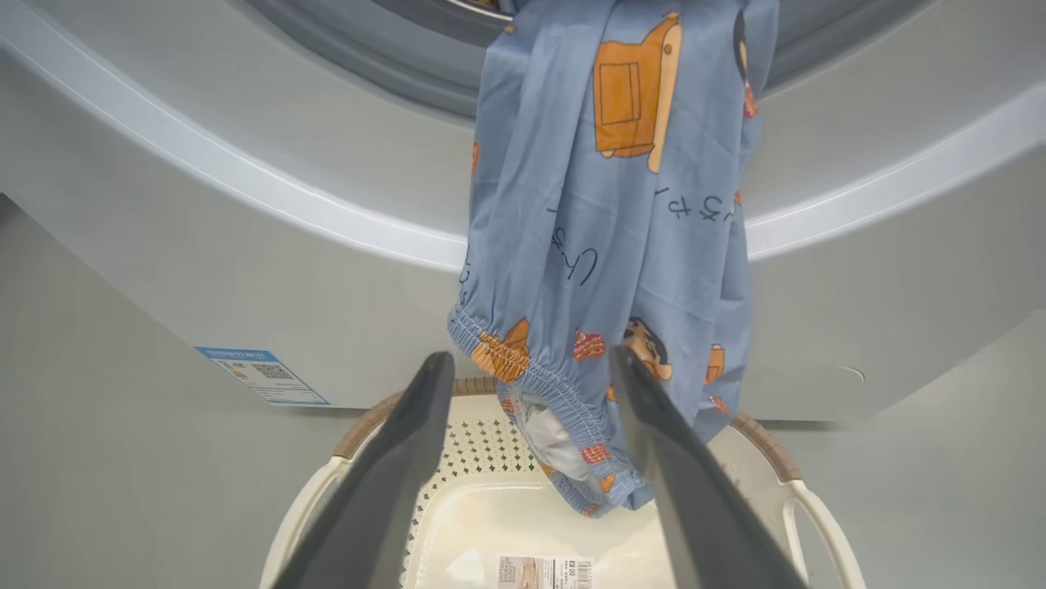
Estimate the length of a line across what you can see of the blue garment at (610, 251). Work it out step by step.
Actual size: about 12.8 cm
Endpoints: (468, 239), (746, 264)
Size in the image = sqrt((746 - 468)^2 + (264 - 239)^2) = 279 px
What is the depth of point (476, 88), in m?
0.16
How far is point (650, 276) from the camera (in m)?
0.17
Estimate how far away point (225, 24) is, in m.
0.16
